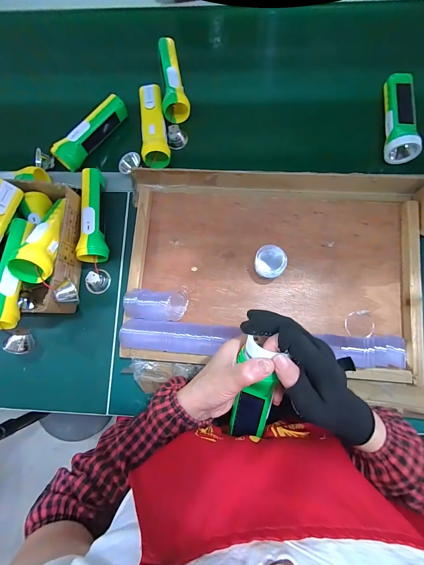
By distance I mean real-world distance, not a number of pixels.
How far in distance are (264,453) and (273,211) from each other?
37.0cm

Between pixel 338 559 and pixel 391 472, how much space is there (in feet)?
0.445

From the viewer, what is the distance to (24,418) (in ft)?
2.678

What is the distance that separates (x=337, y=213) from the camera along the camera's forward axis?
459mm

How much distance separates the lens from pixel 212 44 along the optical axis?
0.896 metres

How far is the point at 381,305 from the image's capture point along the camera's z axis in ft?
1.413

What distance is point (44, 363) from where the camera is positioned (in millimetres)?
457

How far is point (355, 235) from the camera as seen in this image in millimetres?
455

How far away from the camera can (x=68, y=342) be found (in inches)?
18.10

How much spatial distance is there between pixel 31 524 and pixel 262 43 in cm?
127.3

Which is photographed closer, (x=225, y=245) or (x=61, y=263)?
(x=61, y=263)

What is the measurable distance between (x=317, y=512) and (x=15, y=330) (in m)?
0.432

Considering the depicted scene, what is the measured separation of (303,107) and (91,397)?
109.7 cm

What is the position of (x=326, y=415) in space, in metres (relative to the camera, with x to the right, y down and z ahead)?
(0.108, 0.125, 0.244)

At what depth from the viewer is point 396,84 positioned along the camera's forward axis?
0.482 m

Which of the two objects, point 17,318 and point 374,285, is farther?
point 374,285

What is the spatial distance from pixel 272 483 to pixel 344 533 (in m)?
0.054

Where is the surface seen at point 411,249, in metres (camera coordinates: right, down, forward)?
(0.328, -0.054, 0.425)

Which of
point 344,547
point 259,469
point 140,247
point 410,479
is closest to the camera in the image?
point 344,547

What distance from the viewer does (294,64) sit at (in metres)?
0.877

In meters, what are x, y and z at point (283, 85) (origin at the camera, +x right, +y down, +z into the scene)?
(0.254, -0.705, 0.922)

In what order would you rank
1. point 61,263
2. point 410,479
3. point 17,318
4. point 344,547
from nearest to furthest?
point 344,547
point 410,479
point 17,318
point 61,263

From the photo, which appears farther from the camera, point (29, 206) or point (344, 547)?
point (29, 206)
